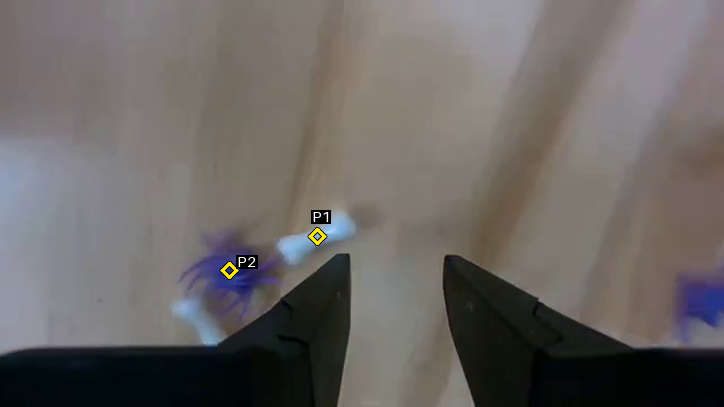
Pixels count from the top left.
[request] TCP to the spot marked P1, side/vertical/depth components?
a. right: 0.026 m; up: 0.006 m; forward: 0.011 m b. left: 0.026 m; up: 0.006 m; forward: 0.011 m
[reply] b
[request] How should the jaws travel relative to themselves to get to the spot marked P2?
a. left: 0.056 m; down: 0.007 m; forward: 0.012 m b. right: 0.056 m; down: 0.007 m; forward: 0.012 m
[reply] a
